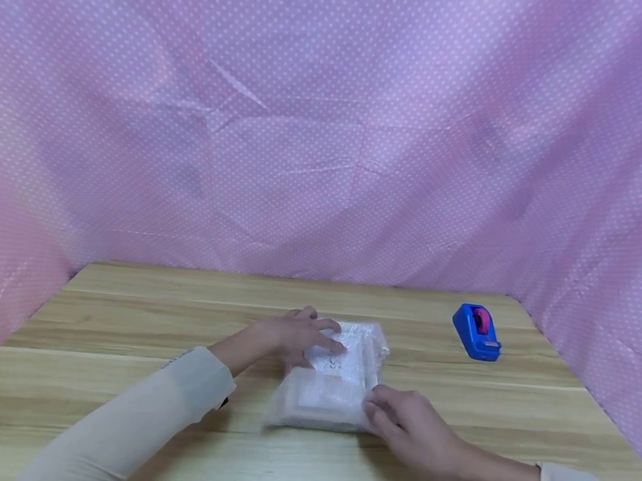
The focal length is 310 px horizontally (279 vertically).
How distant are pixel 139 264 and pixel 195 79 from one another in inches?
18.17

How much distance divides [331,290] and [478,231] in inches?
13.27

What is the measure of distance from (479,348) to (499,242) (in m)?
0.243

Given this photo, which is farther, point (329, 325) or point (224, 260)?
point (224, 260)

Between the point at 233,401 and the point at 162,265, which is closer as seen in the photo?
the point at 233,401

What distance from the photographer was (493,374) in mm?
563

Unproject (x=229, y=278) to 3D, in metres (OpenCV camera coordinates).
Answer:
(-0.207, 0.096, 0.694)

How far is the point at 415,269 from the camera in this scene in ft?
2.313

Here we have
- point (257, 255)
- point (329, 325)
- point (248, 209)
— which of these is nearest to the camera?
point (329, 325)

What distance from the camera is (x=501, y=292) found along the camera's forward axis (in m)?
0.754

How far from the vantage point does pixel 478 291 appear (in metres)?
0.752

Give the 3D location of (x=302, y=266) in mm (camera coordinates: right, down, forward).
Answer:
(-41, 65, 694)

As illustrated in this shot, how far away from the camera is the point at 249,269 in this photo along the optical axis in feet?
2.315

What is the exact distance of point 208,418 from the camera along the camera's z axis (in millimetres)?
450

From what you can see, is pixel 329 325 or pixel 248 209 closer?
pixel 329 325

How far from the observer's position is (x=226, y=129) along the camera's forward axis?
1.669 ft

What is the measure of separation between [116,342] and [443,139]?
0.655m

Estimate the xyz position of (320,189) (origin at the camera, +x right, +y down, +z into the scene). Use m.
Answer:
(-0.001, -0.104, 0.575)

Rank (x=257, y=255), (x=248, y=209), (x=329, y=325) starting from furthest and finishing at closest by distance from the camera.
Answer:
(x=257, y=255), (x=248, y=209), (x=329, y=325)

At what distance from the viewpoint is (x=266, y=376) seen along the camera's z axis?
486 mm

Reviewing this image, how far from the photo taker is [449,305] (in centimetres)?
71.6

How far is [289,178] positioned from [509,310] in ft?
1.900

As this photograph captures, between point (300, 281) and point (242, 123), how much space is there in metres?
0.392
